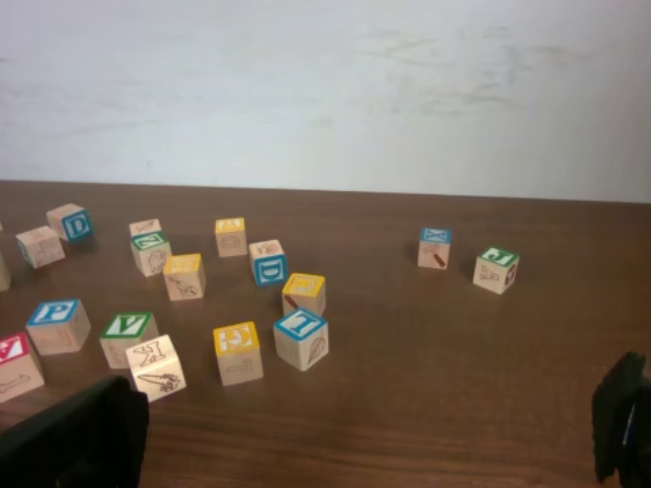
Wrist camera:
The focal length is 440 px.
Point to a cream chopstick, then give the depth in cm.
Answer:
Cream chopstick not visible.
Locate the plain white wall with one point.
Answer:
(326, 82)
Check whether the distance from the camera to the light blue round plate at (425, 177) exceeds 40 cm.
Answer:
Not visible.
